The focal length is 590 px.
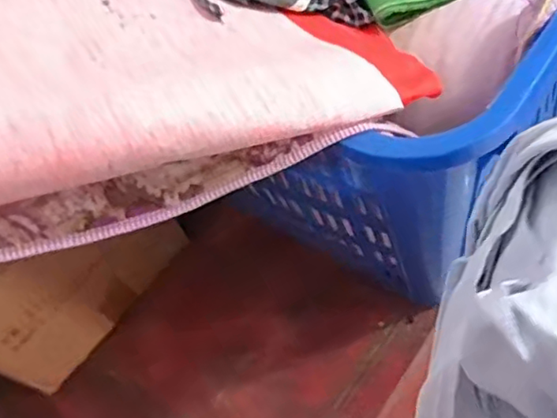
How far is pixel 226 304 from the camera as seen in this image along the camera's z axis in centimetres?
87.7

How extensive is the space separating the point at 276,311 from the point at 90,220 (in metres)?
0.424

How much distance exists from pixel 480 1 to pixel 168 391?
603 mm

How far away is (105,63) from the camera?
0.474 metres

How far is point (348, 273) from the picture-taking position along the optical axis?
869mm

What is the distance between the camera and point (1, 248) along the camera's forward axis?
0.467 m

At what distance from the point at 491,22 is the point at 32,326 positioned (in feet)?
2.032

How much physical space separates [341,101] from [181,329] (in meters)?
0.504

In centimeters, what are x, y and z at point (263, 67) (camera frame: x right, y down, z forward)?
(-0.7, -10.4, 46.1)

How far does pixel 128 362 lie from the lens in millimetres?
839

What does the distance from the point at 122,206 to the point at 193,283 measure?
42.7 cm

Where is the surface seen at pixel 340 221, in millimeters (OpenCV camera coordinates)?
(73, 14, 667)

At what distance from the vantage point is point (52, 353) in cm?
81.6

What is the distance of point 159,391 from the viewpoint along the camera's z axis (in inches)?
32.03

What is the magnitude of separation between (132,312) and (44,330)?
4.47 inches

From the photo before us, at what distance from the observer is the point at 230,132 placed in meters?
0.427

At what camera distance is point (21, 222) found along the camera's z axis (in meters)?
0.481

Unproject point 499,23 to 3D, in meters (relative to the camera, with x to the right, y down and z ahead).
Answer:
(0.203, -0.172, 0.519)
